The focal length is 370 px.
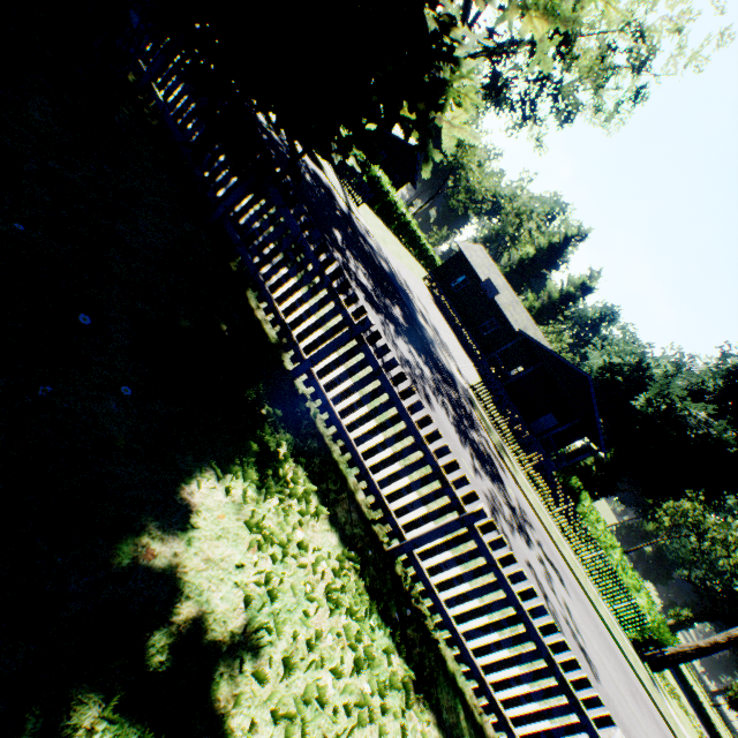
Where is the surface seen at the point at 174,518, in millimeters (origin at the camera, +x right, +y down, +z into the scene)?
(-1307, 1005, 2482)

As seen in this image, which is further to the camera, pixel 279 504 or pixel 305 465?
pixel 305 465

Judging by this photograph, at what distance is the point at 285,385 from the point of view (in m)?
4.54

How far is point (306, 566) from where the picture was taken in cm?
318

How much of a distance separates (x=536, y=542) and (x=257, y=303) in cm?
1211

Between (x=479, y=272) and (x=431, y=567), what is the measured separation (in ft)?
108

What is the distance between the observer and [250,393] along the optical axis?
3.83 metres

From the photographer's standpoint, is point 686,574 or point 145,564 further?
point 686,574

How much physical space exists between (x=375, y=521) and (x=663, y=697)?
72.4 ft

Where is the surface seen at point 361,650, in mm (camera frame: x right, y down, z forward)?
(-64, 2404, 3146)

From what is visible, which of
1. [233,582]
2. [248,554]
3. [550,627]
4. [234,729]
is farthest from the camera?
[550,627]

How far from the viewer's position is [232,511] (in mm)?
2898

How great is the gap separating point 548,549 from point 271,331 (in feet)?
44.1

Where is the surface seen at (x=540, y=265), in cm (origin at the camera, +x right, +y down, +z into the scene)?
(2867, -1728, 6178)

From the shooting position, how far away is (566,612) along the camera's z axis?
10.3m

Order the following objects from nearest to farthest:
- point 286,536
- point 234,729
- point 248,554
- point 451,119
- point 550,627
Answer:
point 234,729 → point 248,554 → point 286,536 → point 550,627 → point 451,119

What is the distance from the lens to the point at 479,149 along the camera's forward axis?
67.8 meters

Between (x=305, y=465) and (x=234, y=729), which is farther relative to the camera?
(x=305, y=465)

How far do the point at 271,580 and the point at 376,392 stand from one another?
230 cm

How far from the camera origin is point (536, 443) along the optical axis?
2886 cm

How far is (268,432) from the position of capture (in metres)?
3.69

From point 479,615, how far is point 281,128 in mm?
5500

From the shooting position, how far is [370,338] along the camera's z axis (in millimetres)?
4480
